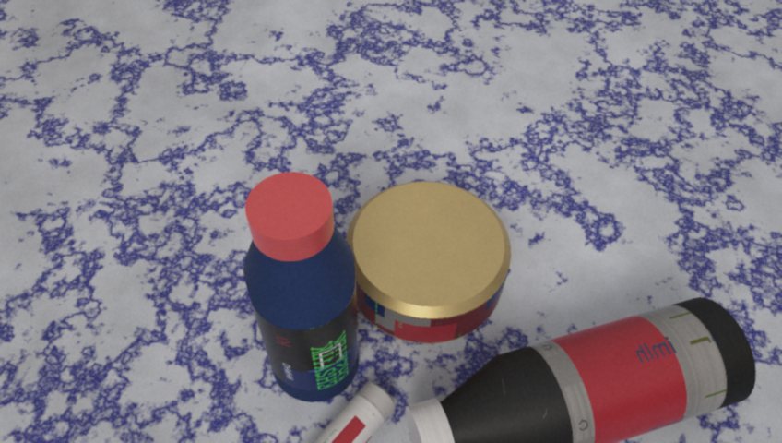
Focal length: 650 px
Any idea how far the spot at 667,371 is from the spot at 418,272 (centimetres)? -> ~11.9 centimeters
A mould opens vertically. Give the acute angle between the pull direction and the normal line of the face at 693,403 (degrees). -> ~65°
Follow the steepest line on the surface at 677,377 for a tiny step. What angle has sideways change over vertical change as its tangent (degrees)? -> ~58°
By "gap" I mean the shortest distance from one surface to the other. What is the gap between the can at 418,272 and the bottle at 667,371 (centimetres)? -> ~2.5 centimeters
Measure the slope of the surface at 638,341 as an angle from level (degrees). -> ~13°
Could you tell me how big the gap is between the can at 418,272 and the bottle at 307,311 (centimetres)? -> ~1.1 centimeters
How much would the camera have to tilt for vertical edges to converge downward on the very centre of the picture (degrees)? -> ~36°
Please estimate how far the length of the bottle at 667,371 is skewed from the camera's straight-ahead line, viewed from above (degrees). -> ~71°
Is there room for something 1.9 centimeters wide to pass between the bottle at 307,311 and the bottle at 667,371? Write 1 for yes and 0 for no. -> 1
